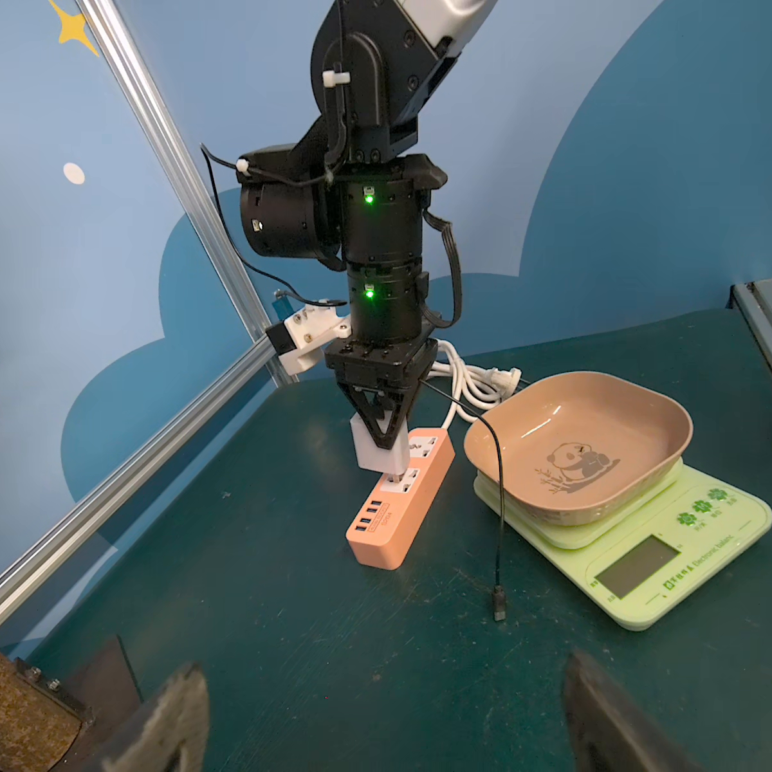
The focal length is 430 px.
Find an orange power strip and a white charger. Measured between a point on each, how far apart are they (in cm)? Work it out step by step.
Orange power strip: pixel (373, 542), depth ≈ 36.7 cm
White charger: pixel (377, 457), depth ≈ 39.9 cm
Difference across the image ≈ 6.4 cm
Depth difference = 39.9 − 36.7 = 3.2 cm
Distance = √(difference across the image² + depth difference²) = √(6.4² + 3.2²) = 7.2 cm
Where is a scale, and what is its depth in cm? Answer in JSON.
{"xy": [695, 535], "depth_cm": 28.7}
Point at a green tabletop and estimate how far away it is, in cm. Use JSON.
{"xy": [306, 635], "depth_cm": 35.5}
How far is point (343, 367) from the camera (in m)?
0.331
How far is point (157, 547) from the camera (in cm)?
52.6
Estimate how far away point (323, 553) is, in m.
0.420
